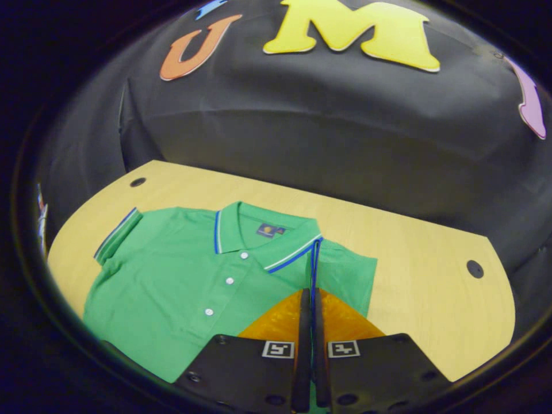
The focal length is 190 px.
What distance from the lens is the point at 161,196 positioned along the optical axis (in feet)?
1.209

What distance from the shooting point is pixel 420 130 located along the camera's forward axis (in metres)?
0.227

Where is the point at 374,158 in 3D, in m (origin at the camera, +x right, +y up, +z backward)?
(0.182, 0.106, -0.303)

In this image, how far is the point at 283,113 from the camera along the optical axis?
1.061 feet

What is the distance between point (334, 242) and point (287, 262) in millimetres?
86

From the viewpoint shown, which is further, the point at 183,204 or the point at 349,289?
the point at 183,204

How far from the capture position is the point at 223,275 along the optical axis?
0.209 metres

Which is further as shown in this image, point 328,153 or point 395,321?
point 328,153

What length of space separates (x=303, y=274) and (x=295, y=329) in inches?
5.66

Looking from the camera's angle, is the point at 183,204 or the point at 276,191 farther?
the point at 276,191

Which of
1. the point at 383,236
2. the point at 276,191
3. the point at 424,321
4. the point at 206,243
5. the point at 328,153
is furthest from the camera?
the point at 276,191

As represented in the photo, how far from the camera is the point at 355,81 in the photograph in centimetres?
23.1

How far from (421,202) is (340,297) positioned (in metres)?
0.299

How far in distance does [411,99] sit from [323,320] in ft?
1.218

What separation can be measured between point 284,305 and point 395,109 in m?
0.355

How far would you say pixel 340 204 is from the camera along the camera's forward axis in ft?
1.198

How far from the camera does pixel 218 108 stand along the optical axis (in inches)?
14.44

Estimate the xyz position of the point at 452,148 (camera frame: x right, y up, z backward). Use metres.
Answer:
(0.319, 0.134, -0.208)

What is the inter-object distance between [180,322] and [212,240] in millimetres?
146

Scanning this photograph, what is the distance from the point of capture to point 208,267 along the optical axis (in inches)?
8.55

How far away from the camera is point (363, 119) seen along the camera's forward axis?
0.268 m

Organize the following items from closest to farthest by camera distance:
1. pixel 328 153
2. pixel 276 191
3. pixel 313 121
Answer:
pixel 313 121
pixel 328 153
pixel 276 191

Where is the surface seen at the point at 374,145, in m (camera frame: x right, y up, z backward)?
(0.175, 0.131, -0.287)
